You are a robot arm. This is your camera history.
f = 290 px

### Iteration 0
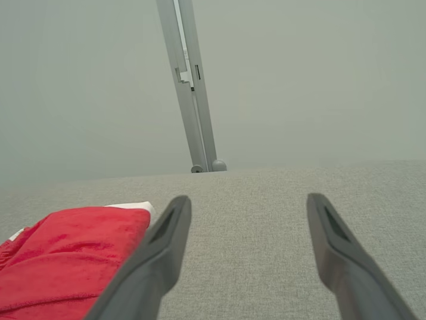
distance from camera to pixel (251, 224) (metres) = 0.348

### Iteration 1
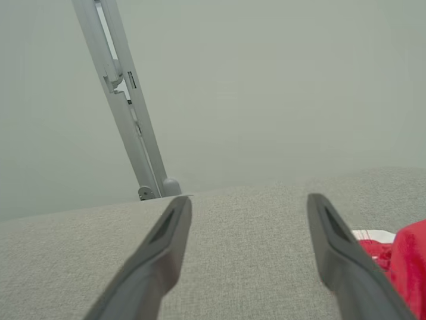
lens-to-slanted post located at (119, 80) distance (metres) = 0.654
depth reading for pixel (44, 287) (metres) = 0.279
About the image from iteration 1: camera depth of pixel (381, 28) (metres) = 0.587
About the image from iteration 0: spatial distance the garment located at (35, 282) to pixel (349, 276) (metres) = 0.271
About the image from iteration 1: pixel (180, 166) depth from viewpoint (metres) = 0.735
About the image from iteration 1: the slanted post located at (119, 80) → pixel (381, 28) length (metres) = 0.557
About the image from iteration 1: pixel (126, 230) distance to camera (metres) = 0.351
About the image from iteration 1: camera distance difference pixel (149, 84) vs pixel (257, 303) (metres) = 0.438
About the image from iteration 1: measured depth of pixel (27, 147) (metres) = 0.711
